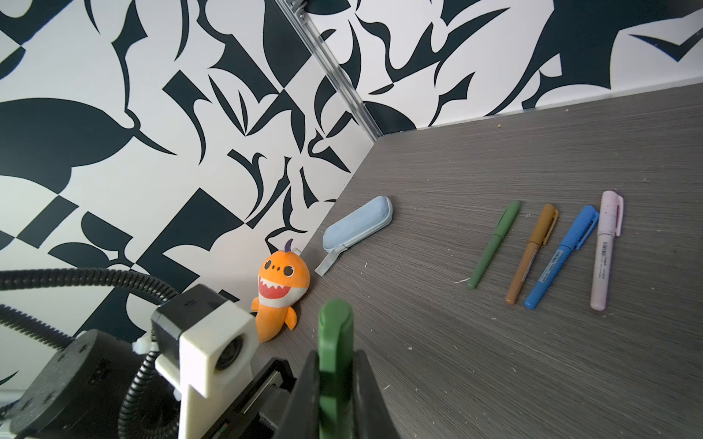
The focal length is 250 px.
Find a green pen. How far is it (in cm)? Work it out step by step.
Location: (494, 243)
Edges: (469, 287), (517, 200)
Span in the image = √((517 − 469)² + (287 − 200)²) = 99 px
True span ≈ 14.0 cm
Distance = focal length × true span / span in the image = 250 × 14.0 / 99 = 35.4 cm
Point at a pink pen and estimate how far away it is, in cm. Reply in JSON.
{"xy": [607, 246], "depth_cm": 26.5}
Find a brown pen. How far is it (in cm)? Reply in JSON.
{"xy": [532, 252], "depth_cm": 30.9}
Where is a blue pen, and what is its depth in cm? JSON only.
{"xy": [561, 257], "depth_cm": 28.7}
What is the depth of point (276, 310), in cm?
53.3
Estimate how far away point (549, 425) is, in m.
0.227
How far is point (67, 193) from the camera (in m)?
0.467
